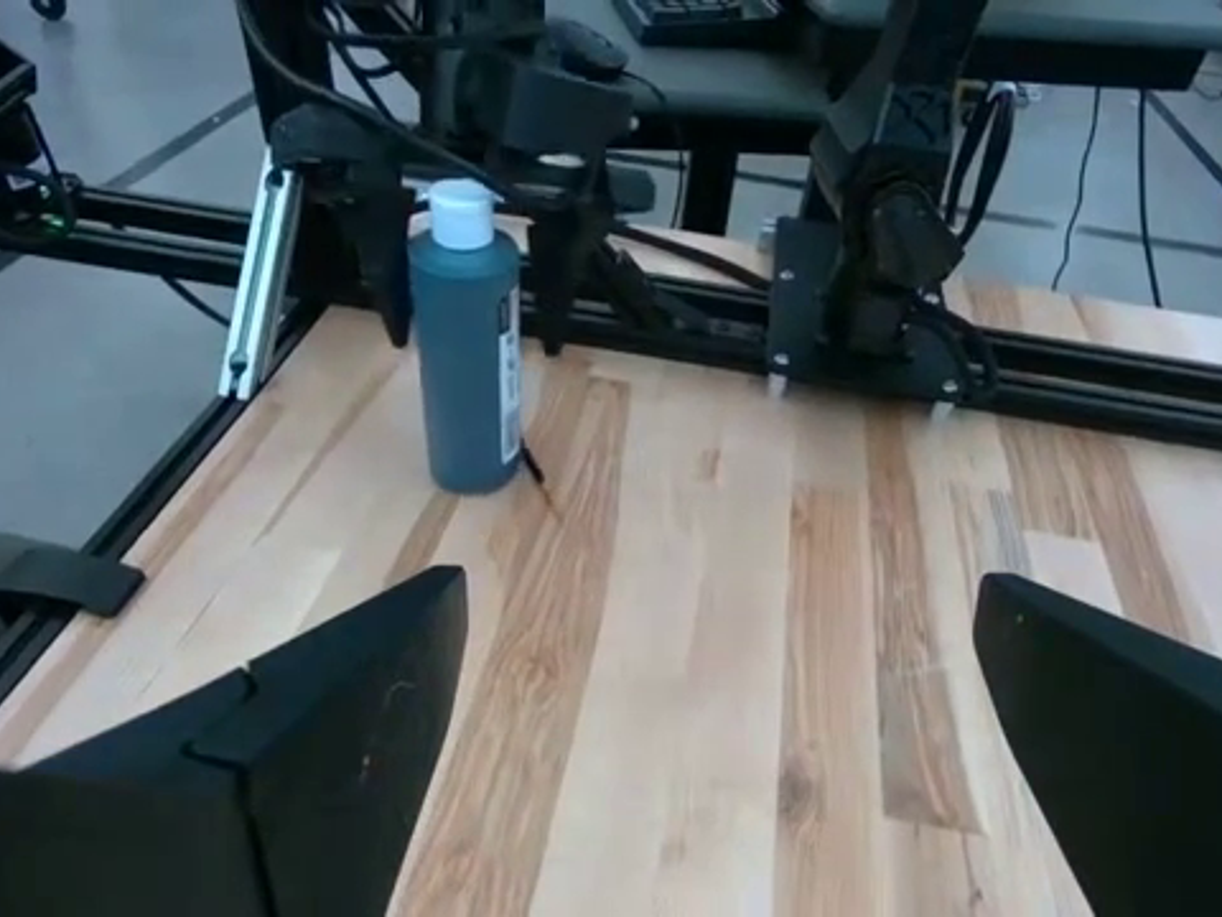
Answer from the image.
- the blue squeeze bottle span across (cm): 4.9
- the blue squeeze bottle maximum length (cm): 16.2
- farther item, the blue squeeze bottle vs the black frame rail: black frame rail
